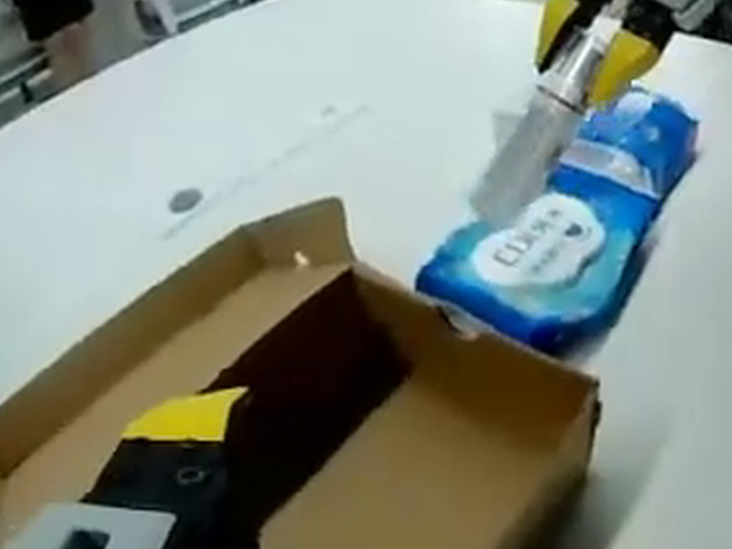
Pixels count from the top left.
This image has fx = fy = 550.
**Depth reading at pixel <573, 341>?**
About 13.5 inches

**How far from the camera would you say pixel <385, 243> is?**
About 17.9 inches

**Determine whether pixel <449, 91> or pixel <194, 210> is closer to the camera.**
Pixel <194, 210>

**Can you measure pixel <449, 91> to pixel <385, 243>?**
About 10.9 inches

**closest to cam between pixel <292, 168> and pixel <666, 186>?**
Pixel <666, 186>

